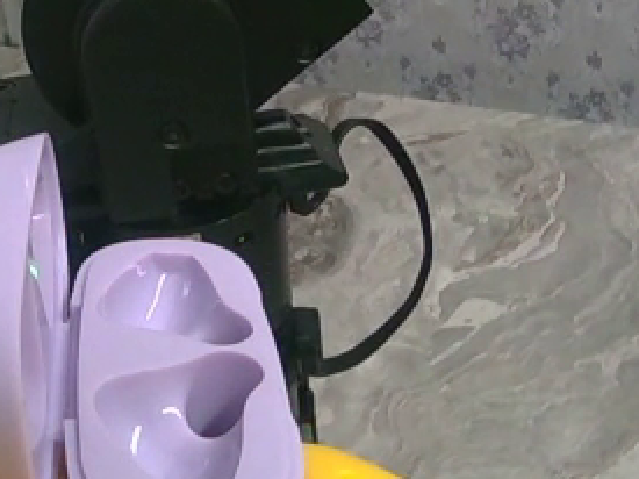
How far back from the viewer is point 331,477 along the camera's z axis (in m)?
0.079

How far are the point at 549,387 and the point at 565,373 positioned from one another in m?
0.013

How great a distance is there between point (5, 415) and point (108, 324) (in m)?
0.019

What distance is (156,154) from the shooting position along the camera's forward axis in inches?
7.08

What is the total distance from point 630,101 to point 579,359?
0.293 meters

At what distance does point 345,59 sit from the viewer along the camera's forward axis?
2.528 feet

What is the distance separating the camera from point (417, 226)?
0.572 metres

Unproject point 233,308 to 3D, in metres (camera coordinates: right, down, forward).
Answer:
(-0.008, 0.006, 0.084)

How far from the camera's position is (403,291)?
0.523 metres

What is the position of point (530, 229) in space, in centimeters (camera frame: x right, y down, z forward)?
(12.2, -0.7, 57.0)

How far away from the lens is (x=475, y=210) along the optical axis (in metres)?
0.586

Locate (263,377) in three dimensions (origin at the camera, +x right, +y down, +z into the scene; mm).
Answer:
(-5, 12, 79)

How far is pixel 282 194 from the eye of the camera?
204 millimetres

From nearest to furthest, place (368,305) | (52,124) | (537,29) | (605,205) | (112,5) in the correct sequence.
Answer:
(112,5)
(52,124)
(368,305)
(605,205)
(537,29)

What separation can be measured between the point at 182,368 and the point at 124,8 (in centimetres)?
10.2

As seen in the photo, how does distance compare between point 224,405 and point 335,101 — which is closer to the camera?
point 224,405

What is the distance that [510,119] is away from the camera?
0.674 m

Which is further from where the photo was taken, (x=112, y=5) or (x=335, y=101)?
(x=335, y=101)

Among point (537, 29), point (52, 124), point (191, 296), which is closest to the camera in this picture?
point (191, 296)

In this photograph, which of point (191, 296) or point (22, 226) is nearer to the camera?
point (22, 226)

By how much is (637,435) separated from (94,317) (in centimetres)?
40.3

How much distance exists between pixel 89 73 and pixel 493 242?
16.45 inches

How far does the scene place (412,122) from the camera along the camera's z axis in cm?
67.4
